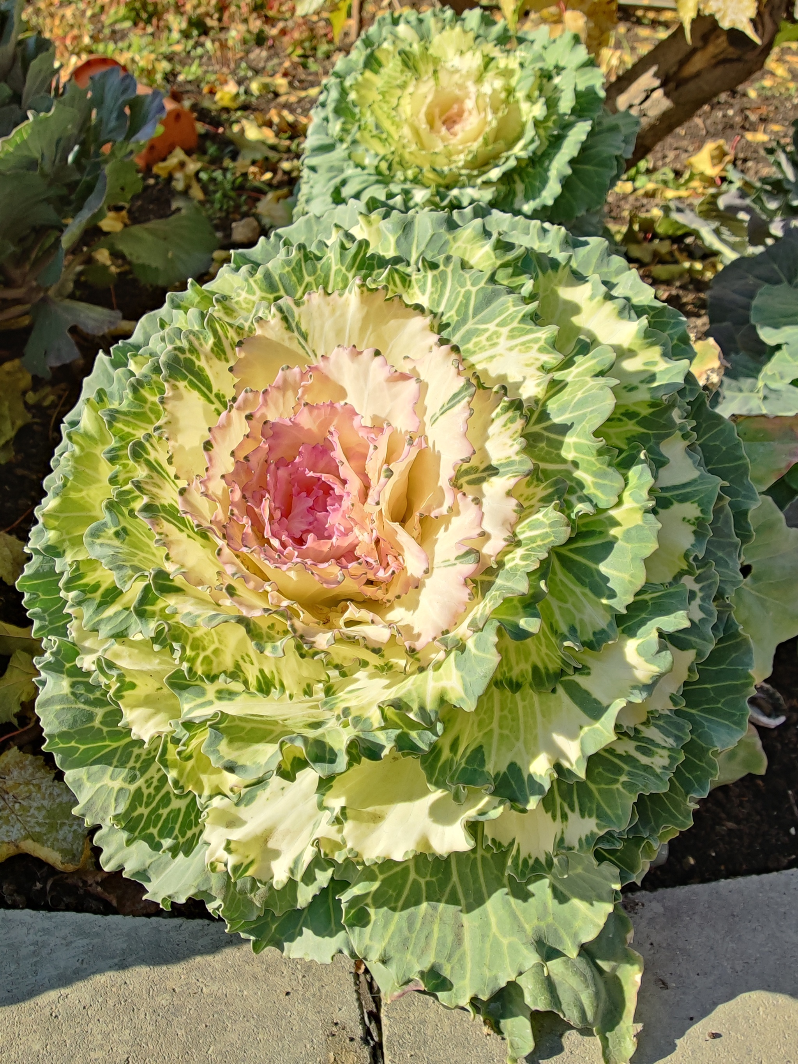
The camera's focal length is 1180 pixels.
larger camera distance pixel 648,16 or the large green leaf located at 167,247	Pixel 648,16.
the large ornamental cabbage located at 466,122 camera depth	118.7 centimetres.
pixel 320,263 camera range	80.2 centimetres.
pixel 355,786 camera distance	75.5 centimetres.
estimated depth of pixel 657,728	76.8 centimetres.
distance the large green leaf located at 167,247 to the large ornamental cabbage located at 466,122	40.7 centimetres.
